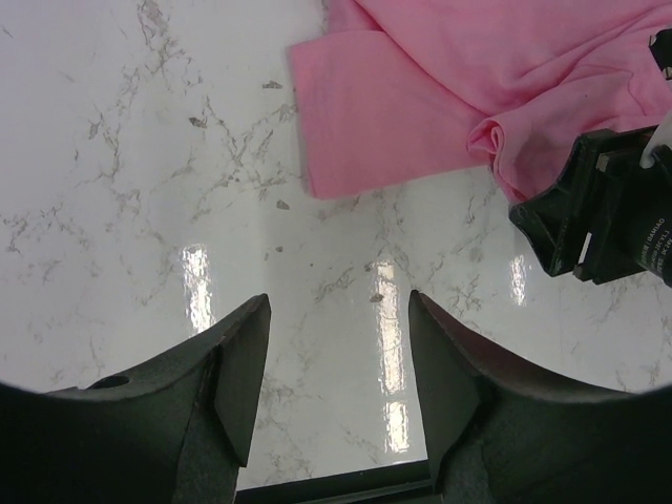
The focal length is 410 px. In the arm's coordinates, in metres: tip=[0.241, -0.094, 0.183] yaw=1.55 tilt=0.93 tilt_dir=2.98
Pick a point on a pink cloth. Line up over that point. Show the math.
Pink cloth: pixel (416, 88)
Spot straight below the gripper: (299, 286)
Offset right in the image ~ 0.095 m
Offset up in the image ~ 0.160 m
Image right, in the arm's axes = (cos(yaw), sin(yaw)) = (cos(1.55), sin(1.55)) = (0.021, 1.000)
Image up, in the arm's axes = (-sin(yaw), cos(yaw)) = (-1.000, 0.021)
Move = offset right * image right + offset up * image up = 0.095 * (0.021, 1.000) + 0.160 * (-1.000, 0.021) = (-0.158, 0.098) m
Target = tip + move = (0.241, -0.094) + (-0.158, 0.098) = (0.083, 0.004) m
Distance to move = sqrt((-0.158)**2 + 0.098**2) = 0.186 m
Lined up already (within 0.02 m)? 0.186 >= 0.02, so no
